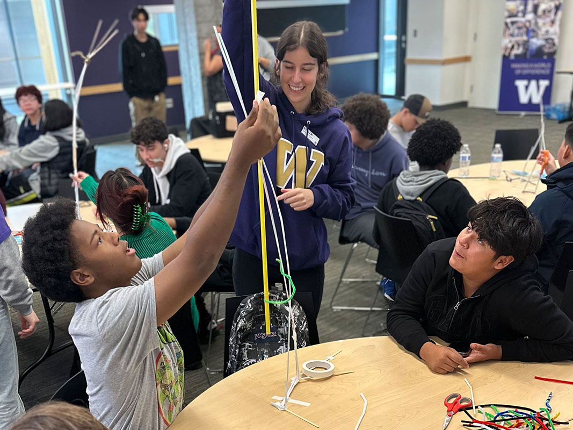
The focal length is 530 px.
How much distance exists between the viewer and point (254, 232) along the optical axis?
1.91 m

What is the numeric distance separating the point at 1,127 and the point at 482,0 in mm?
8399

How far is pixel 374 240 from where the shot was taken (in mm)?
3222

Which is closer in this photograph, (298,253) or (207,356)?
(298,253)

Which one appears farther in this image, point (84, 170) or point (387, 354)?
point (84, 170)

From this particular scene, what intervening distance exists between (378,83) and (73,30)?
644 centimetres

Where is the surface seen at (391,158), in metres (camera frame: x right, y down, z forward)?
(0.70, -0.37, 3.55)

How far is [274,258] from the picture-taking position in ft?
6.44

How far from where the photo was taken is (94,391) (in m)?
1.26

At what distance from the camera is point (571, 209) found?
249cm

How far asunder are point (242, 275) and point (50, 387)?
5.18 ft

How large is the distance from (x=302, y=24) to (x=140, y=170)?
215 inches

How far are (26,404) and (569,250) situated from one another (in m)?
2.74

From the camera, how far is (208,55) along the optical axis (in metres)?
6.23

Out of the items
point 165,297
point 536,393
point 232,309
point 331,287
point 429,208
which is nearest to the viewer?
point 165,297

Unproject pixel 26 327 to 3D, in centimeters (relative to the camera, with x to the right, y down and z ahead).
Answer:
(-109, 47, 225)

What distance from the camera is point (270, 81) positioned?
2057 mm

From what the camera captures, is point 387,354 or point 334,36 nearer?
point 387,354

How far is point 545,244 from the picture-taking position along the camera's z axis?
2.57 metres

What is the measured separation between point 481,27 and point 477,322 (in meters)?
9.46

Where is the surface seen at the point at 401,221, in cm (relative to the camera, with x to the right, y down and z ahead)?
(57, 3, 265)

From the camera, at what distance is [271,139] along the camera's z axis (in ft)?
3.44

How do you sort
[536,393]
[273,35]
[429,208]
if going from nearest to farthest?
[536,393]
[429,208]
[273,35]
